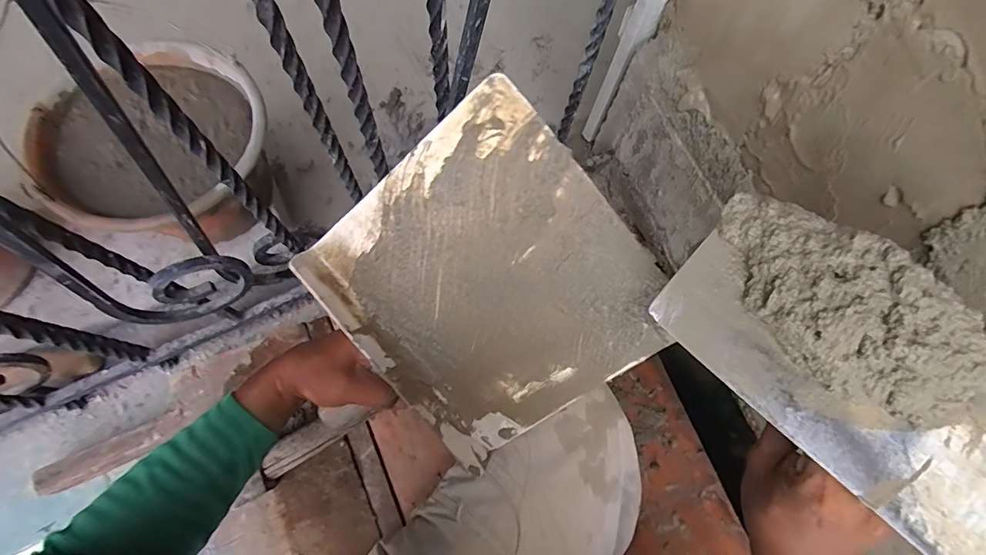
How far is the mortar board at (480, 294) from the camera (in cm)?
35.6
